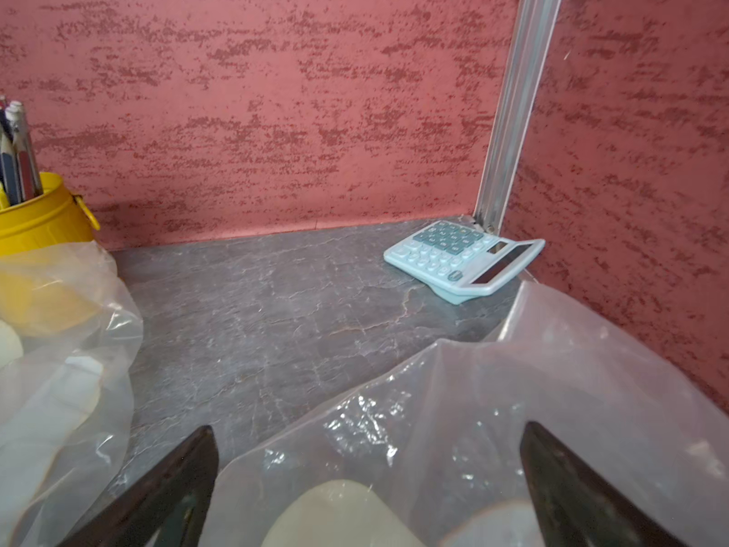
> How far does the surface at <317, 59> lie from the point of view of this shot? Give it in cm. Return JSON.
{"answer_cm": 35.5}
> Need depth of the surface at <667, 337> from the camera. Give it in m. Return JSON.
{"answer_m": 0.272}
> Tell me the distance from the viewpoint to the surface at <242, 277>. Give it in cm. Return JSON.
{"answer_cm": 36.4}
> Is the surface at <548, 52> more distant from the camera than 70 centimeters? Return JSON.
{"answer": false}
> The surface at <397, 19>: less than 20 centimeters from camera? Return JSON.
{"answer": false}
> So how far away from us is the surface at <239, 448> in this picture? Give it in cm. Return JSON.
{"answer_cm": 21.6}
